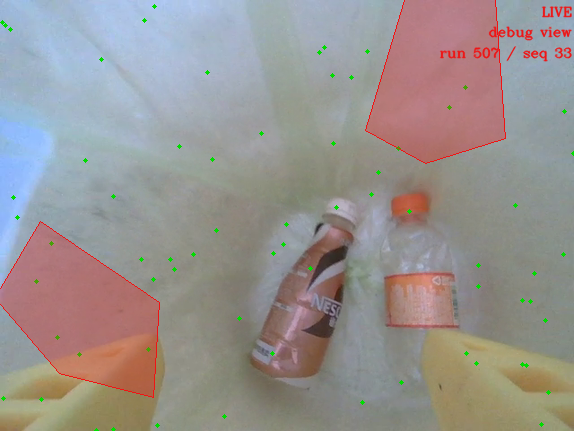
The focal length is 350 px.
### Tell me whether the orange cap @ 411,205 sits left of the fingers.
No

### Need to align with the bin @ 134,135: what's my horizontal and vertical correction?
7.1cm to the left, then 3.7cm up

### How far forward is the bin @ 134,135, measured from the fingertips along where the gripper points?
9.1cm

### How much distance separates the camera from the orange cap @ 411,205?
29.8cm

